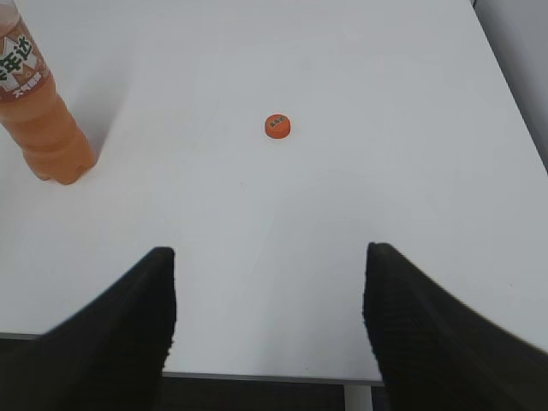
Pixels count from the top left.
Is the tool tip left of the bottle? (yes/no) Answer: no
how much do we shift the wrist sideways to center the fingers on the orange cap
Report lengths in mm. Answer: right: 14 mm
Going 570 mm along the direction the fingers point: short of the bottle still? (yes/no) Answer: no
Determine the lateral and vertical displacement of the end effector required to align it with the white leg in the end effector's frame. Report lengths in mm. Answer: right: 69 mm; down: 216 mm
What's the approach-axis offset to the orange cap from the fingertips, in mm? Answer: approx. 348 mm
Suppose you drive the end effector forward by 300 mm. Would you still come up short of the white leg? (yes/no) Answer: no
